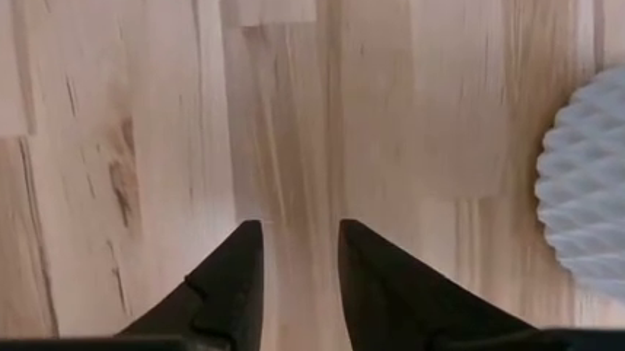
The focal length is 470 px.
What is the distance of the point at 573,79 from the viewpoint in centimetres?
23.9

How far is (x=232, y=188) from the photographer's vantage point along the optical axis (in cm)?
22.0

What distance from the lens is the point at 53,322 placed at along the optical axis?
0.213 metres

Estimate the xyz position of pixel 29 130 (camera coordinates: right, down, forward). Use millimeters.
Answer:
(-129, -21, 203)

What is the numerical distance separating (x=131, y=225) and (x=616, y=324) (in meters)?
0.244

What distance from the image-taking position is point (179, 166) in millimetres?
215

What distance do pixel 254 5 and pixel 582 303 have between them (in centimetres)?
21.6

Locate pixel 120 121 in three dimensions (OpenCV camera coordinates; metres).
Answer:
(-0.088, -0.025, 0.209)

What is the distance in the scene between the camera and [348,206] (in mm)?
228

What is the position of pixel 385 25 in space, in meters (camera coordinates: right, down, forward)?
(0.033, -0.070, 0.223)

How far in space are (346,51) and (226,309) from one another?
0.578ft

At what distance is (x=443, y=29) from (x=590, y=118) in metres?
0.073

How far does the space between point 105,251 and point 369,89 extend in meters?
0.145

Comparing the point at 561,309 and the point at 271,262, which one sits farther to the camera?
the point at 561,309

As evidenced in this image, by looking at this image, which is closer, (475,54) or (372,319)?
(372,319)

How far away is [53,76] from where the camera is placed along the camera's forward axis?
202 mm

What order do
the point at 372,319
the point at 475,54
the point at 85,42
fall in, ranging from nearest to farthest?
the point at 372,319, the point at 85,42, the point at 475,54

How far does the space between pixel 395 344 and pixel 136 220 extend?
167mm

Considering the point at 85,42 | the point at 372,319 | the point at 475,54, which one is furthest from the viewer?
the point at 475,54

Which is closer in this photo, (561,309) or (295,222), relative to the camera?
(295,222)

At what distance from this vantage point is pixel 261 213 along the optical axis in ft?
0.731

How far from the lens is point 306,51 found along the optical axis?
21.9cm

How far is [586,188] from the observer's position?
0.203 meters
